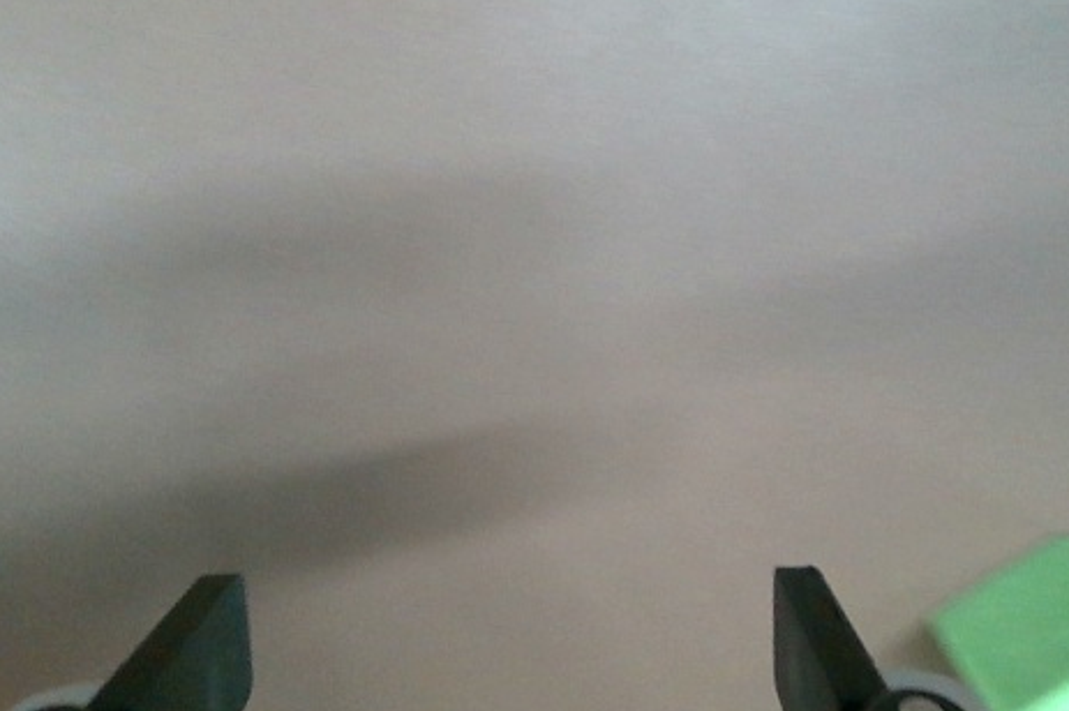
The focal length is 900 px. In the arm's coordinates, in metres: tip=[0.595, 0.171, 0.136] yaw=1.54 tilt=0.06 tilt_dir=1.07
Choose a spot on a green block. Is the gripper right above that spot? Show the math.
Green block: at (1058, 638)
Where the gripper would land: (514, 374)
Gap right in the image ≈ 0.180 m
Gap up in the image ≈ -0.089 m
Image right, in the arm's axes = (cos(yaw), sin(yaw)) = (cos(1.54), sin(1.54)) = (0.031, 1.000)
Image up, in the arm's axes = (-sin(yaw), cos(yaw)) = (-1.000, 0.031)
Move = gap right × image right + gap up × image up = 0.180 × (0.031, 1.000) + (-0.089) × (-1.000, 0.031) = (0.095, 0.177) m
Target = tip + move = (0.595, 0.171) + (0.095, 0.177) = (0.690, 0.348) m
Length of the move = √(0.095² + 0.177²) = 0.201 m
Lined up (within 0.02 m)? 0.201 ≥ 0.02, so no
